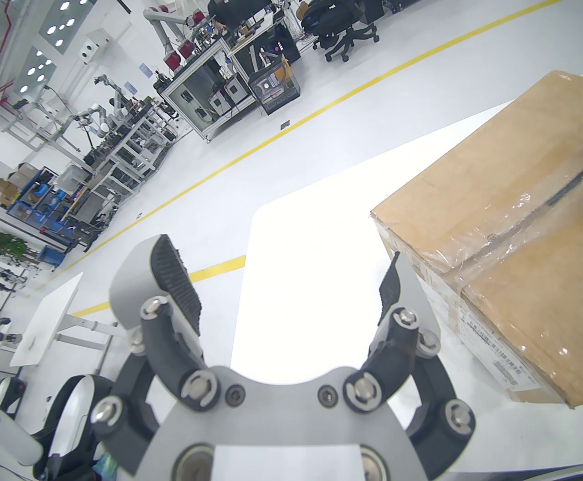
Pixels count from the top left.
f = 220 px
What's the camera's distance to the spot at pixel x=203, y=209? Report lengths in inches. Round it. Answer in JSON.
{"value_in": 90}
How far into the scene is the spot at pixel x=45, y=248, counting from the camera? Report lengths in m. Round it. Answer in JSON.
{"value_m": 4.56}
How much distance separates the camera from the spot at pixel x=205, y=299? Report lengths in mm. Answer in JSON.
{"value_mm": 1563}
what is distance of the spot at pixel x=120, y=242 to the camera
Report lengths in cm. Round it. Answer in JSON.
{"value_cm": 324}
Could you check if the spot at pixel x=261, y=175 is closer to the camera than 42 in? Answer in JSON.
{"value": false}
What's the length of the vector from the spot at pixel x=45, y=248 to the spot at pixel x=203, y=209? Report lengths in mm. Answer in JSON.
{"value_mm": 5110}
